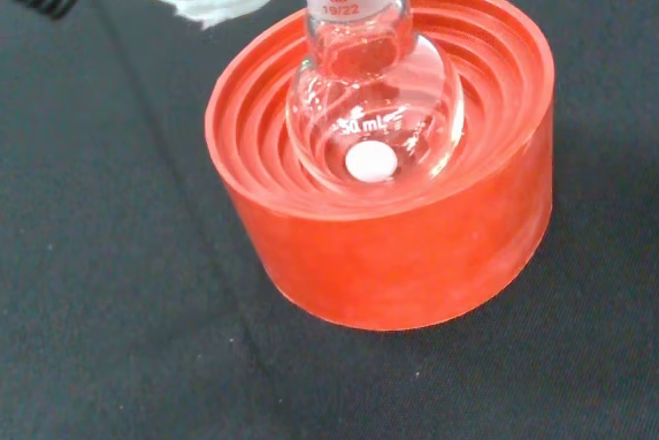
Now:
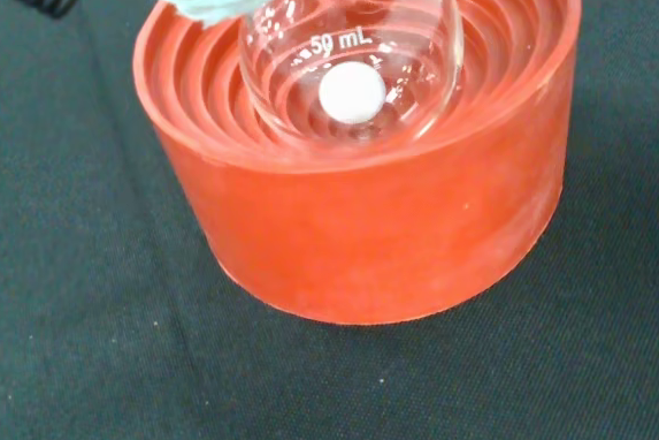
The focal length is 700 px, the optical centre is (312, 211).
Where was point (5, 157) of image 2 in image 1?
[84, 207]
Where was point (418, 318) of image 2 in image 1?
[442, 322]
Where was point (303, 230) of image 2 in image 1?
[349, 262]
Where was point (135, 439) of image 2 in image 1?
[226, 433]
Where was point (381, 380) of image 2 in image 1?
[417, 373]
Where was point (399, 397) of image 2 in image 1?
[432, 386]
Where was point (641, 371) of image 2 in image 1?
[621, 353]
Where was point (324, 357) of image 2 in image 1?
[370, 358]
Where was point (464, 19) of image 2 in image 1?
[462, 78]
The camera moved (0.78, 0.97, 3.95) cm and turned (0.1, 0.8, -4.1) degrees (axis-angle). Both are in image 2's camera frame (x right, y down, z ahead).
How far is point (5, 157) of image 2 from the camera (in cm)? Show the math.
Match in image 1: (84, 207)
Lens distortion: small
Without the rotation = (84, 207) rotated by (-0.1, -0.8, 4.1) degrees = (74, 191)
Disparity in x = 74 − 5 = 69 px
Pixels from centre = 74 − 312 = -238 px
Depth = (focal length × move right − pixels from centre × move ahead) ÷ disparity = (700 × 0.78 − (-238) × 3.95) ÷ 69 = (546 − (-940.1)) ÷ 69 = 1486.1 ÷ 69 = 21.5 cm
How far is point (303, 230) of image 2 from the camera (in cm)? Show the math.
Match in image 1: (349, 262)
Lens distortion: small
Without the rotation = (349, 262) rotated by (-0.1, -0.8, 4.1) degrees = (335, 265)
Disparity in y = 265 − 230 = 35 px
Pixels from centre = 265 − 211 = 54 px
Depth = (focal length × move down − pixels from centre × move ahead) ÷ disparity = (700 × 0.97 − 54 × 3.95) ÷ 35 = (679 − 213.3) ÷ 35 = 465.7 ÷ 35 = 13.3 cm
